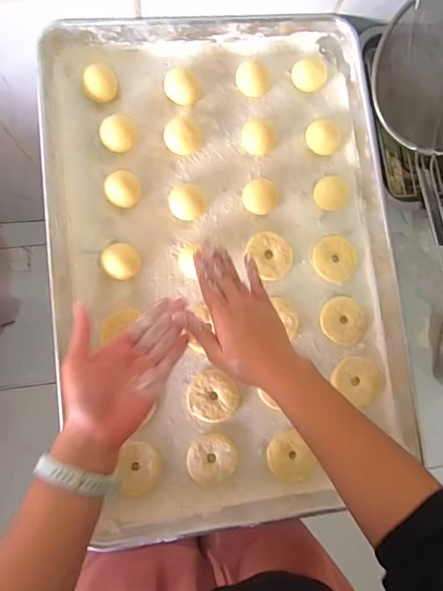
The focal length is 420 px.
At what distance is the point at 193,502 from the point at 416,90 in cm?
60.2

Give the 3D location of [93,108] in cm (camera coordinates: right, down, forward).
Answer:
(-16.4, -23.9, 53.1)

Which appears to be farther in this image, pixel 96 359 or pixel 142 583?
pixel 142 583

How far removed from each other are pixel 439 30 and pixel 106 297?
54.8cm

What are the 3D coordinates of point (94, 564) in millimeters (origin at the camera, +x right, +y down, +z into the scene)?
(-150, 318, 491)

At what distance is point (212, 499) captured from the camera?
48.3 centimetres

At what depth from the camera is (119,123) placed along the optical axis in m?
0.498

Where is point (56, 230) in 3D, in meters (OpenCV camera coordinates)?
(-0.188, -0.074, 0.475)

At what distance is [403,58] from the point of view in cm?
55.5

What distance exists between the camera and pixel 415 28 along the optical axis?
0.535 m

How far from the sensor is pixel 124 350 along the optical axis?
409 mm

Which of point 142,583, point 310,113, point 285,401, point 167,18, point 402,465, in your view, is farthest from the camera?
point 310,113

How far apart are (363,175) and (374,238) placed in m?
0.084

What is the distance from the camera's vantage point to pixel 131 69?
53.5 cm

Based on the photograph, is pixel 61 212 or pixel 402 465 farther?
pixel 61 212

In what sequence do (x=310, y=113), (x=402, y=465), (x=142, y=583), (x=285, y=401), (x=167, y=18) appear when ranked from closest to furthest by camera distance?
(x=402, y=465), (x=285, y=401), (x=142, y=583), (x=167, y=18), (x=310, y=113)

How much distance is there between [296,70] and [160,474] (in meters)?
0.539

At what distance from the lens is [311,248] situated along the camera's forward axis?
0.538m

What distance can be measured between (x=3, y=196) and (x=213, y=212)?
2.221 ft

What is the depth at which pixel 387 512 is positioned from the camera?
348 mm

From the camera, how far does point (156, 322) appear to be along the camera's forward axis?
1.395ft

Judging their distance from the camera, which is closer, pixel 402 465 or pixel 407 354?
pixel 402 465

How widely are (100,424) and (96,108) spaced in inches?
15.49
